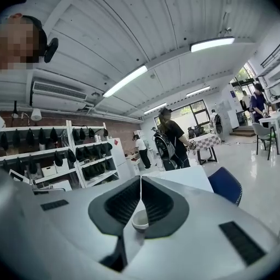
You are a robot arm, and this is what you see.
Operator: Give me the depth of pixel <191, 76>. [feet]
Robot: 8.1 feet
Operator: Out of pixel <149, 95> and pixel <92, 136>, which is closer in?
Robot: Pixel <92, 136>
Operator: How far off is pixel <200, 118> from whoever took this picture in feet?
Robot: 13.7 feet
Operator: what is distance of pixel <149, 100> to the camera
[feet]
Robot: 12.9 feet
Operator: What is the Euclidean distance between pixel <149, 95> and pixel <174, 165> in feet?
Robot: 10.9 feet
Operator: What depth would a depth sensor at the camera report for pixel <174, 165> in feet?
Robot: 4.2 feet
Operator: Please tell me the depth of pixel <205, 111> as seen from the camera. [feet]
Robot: 13.0 feet
